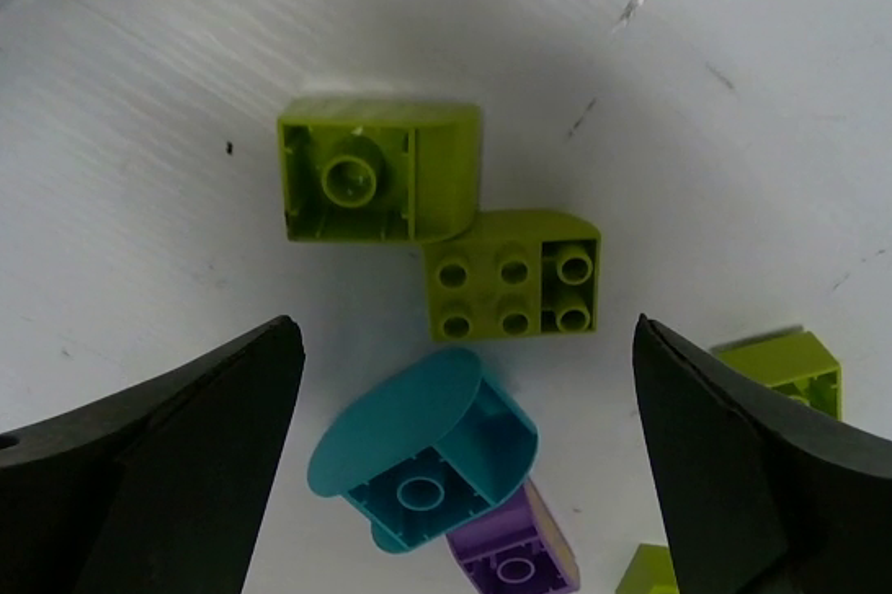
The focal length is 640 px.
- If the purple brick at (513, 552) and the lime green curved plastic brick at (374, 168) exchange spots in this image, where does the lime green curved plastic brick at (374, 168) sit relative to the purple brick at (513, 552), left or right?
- Right.
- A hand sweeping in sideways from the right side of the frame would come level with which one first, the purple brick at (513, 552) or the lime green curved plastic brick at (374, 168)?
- The purple brick.
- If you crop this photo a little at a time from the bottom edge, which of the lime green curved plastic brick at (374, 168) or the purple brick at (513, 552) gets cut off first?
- The purple brick.
